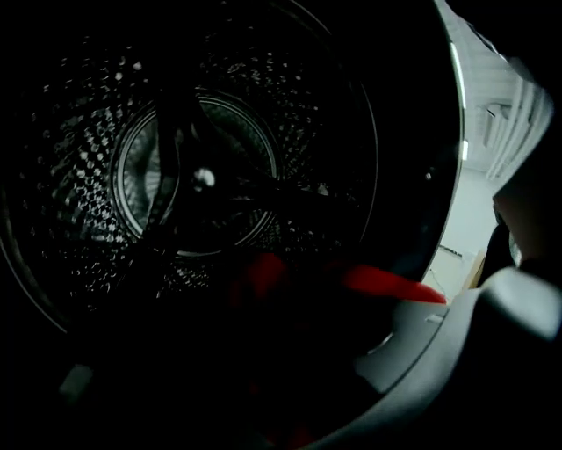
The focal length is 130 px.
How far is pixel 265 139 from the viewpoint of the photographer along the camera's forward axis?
1.317ft

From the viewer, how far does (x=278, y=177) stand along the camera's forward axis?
0.467 metres

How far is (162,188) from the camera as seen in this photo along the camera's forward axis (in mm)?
286

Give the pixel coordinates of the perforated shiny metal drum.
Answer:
[79,158]
